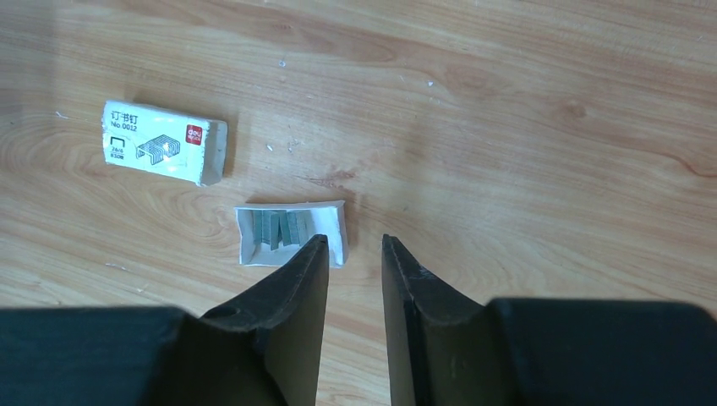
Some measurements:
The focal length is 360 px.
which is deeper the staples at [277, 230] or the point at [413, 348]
staples at [277, 230]

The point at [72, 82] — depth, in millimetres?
187

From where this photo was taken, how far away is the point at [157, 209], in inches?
7.8

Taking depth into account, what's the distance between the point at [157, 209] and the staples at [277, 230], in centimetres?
7.2

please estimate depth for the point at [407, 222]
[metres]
0.180

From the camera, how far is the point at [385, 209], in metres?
0.180

